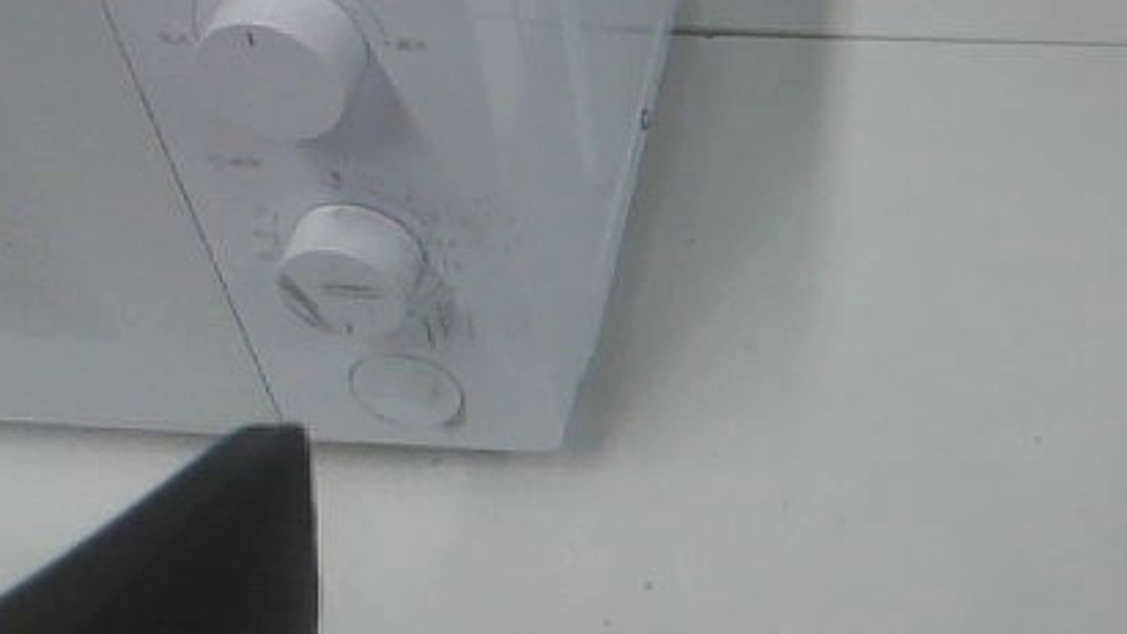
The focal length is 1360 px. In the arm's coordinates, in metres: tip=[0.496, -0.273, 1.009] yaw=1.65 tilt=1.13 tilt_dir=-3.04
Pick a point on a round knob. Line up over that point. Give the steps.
Round knob: at (281, 50)
Where the gripper would land: below the picture
Gap right in the picture ≈ -0.107 m
Gap up in the picture ≈ 0.181 m
Picture right, in the arm's axes = (cos(yaw), sin(yaw)) = (cos(1.65), sin(1.65)) = (-0.079, 0.997)
Picture up, in the arm's axes = (-sin(yaw), cos(yaw)) = (-0.997, -0.079)
Move = gap right × picture right + gap up × picture up = -0.107 × (-0.079, 0.997) + 0.181 × (-0.997, -0.079) = (-0.172, -0.121) m
Target = tip + move = (0.496, -0.273) + (-0.172, -0.121) = (0.324, -0.394) m
Distance to move = √((-0.172)² + (-0.121)²) = 0.210 m
Lined up already (within 0.02 m)? 0.210 ≥ 0.02, so no
